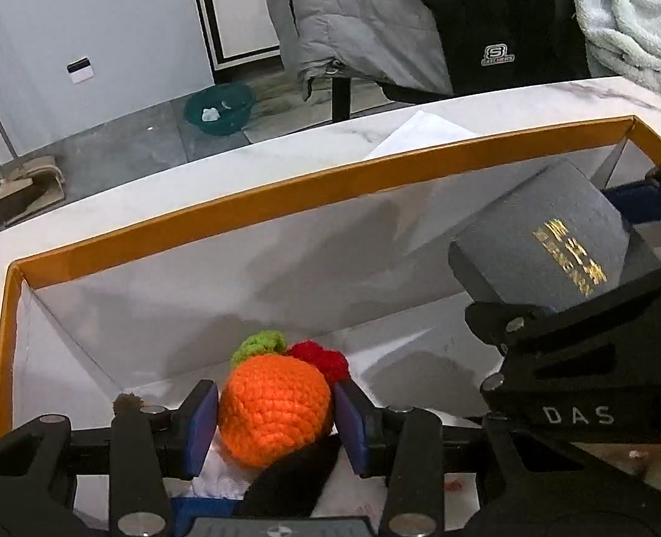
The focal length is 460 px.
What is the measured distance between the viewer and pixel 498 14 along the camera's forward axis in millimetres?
542

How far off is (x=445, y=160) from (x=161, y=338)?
0.134 m

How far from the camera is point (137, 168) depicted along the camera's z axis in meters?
1.305

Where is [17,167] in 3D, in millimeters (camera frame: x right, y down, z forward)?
(-1042, -353, 1265)

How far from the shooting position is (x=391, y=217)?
175mm

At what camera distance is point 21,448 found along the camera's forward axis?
72mm

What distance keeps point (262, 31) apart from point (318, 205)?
1563mm

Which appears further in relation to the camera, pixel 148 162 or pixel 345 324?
pixel 148 162

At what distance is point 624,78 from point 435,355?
0.433m

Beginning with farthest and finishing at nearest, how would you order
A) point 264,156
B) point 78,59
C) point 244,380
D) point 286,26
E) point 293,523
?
point 78,59, point 286,26, point 264,156, point 244,380, point 293,523

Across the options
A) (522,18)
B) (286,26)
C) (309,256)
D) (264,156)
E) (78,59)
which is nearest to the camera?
(309,256)

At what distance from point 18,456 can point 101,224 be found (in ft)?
0.807

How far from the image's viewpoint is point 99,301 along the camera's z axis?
154mm

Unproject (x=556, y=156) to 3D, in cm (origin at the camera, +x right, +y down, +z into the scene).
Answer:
(10.0, -4.9, 18.0)

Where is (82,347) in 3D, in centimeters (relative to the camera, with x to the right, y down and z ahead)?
(-10.1, 3.3, 16.8)

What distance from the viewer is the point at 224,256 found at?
0.161 meters

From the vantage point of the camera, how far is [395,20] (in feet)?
1.992

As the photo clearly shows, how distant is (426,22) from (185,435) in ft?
2.191

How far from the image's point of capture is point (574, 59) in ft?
1.580

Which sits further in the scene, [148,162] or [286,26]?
[148,162]

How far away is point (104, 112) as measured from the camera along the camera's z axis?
4.541ft

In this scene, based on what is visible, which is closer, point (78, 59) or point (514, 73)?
point (514, 73)

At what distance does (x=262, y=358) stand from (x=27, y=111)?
155.6cm
